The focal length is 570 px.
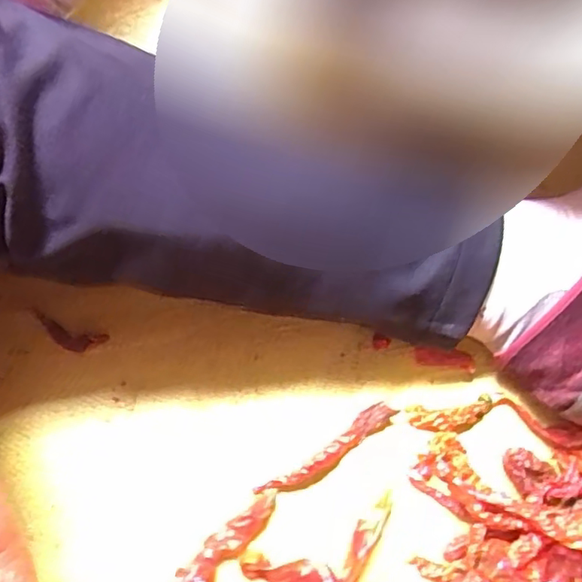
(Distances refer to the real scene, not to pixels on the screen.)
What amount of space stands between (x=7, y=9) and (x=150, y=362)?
0.197m

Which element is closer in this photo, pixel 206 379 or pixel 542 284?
pixel 542 284

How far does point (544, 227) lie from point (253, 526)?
22.7 cm

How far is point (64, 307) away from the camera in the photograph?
1.147ft

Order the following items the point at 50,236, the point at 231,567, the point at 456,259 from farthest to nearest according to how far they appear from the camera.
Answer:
the point at 231,567 → the point at 456,259 → the point at 50,236

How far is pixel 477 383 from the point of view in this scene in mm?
346

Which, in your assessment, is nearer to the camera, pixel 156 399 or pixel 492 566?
pixel 492 566

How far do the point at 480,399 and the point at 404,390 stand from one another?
0.147 ft

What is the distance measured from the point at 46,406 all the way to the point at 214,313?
111mm

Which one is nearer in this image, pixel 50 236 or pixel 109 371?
pixel 50 236

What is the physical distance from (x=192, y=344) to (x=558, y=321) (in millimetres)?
209

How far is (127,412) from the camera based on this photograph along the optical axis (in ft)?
1.114

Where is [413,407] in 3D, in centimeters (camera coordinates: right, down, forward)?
(7.3, 6.9, 34.0)

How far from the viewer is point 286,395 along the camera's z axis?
13.48 inches

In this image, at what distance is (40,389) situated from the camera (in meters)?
0.339

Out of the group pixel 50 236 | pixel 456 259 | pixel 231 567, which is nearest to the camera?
pixel 50 236

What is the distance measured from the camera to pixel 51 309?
34.9 centimetres

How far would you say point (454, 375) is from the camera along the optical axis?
349 millimetres

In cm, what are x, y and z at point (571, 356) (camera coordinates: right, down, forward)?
(14.8, 3.5, 30.0)

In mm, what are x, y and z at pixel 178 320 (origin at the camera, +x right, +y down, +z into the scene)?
(-69, 18, 350)

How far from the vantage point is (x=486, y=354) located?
350 mm

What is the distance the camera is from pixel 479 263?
0.295m

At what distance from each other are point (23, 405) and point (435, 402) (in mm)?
244
